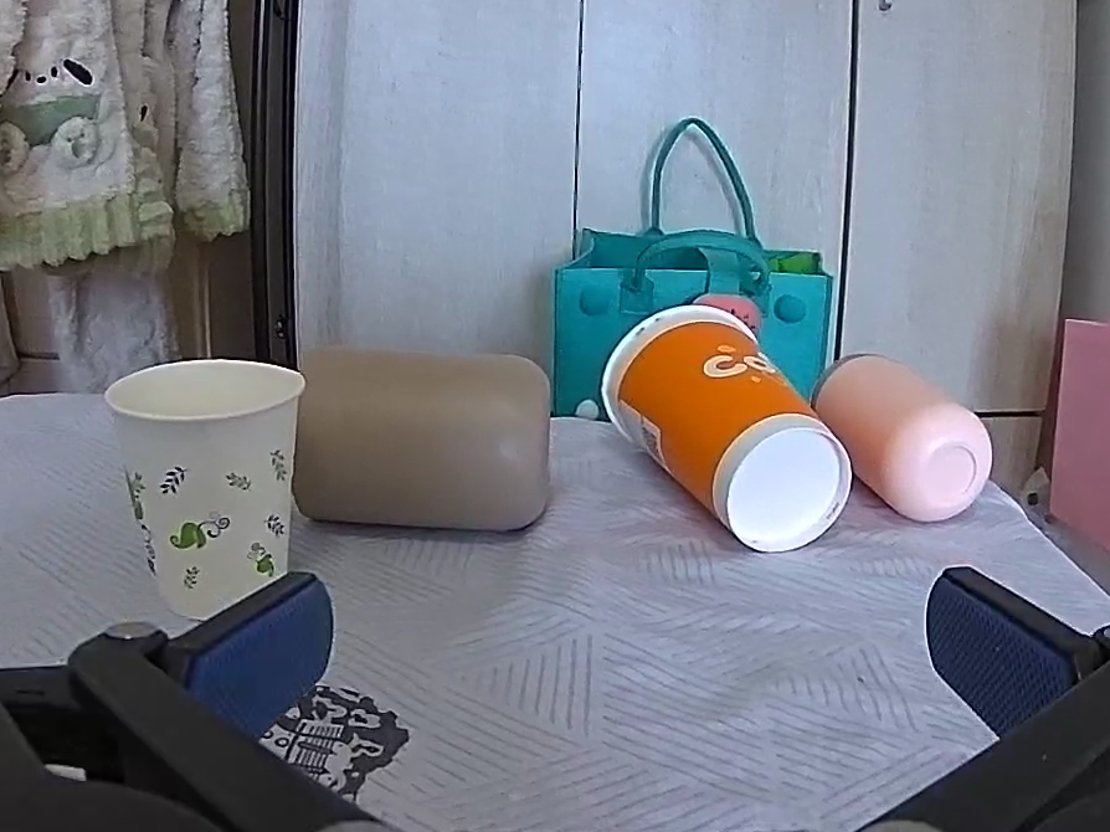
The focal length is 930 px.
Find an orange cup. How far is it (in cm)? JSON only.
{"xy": [720, 431], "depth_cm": 38.7}
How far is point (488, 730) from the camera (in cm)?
25.0
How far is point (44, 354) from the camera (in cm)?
120.6
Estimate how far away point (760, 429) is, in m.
0.375
